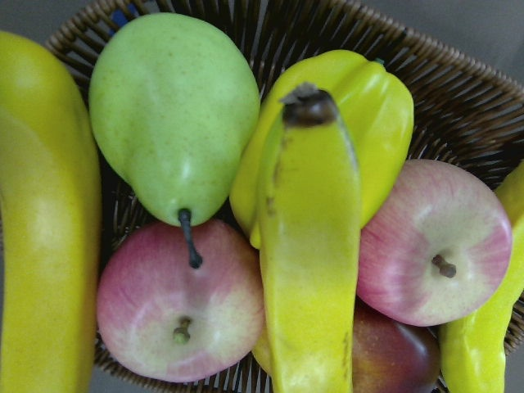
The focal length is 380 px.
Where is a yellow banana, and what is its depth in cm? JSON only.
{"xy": [308, 198], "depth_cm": 11.5}
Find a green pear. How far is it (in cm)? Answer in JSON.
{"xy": [175, 98], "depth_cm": 13.6}
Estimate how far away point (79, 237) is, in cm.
16.2
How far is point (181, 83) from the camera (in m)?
0.137
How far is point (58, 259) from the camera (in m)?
0.159
